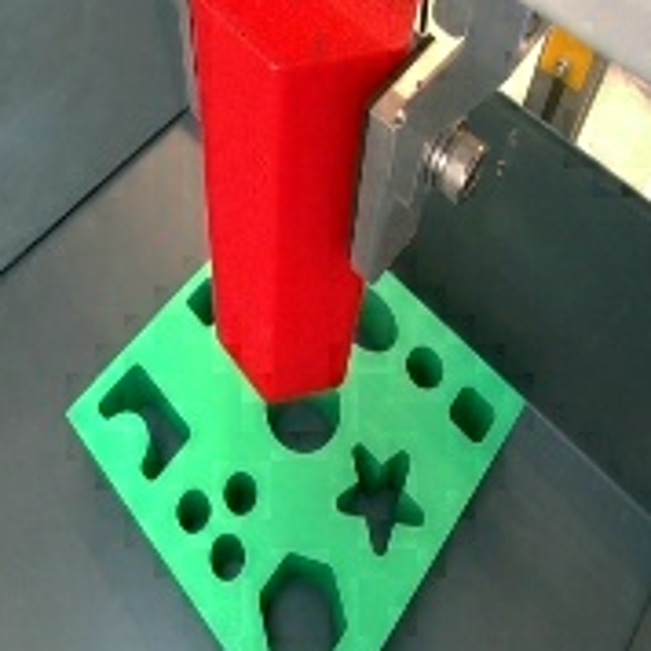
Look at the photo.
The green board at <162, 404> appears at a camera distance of 41 centimeters.
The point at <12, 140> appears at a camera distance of 47 centimeters.
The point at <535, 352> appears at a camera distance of 45 centimeters.
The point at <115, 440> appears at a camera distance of 38 centimeters.
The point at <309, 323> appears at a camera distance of 16 centimeters.
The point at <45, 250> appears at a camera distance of 50 centimeters.
